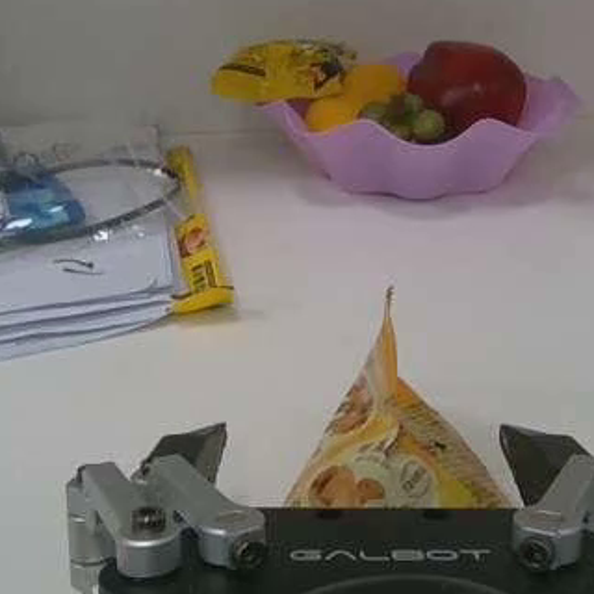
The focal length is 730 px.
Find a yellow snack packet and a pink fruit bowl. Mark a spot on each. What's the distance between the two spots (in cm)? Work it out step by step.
Yellow snack packet: at (392, 450), depth ≈ 20.2 cm
Pink fruit bowl: at (416, 132), depth ≈ 45.2 cm
Gap in the image plane ≈ 14.4 cm
Depth gap = 45.2 − 20.2 = 25.0 cm
Total distance = √(gap in the image plane² + depth gap²) = √(14.4² + 25.0²) = 28.9 cm
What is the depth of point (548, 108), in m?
0.502
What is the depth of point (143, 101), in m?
0.603
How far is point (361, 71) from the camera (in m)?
0.518
